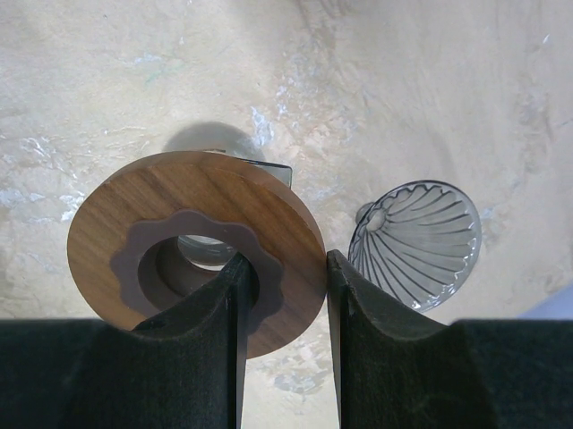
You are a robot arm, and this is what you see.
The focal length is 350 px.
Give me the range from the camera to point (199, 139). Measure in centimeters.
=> 28.6 cm
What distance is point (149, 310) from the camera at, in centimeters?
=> 14.3 cm
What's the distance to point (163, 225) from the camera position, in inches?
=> 4.8 in
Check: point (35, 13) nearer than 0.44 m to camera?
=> yes
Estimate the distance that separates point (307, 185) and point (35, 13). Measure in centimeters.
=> 23.3 cm
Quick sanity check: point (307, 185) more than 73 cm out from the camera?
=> no
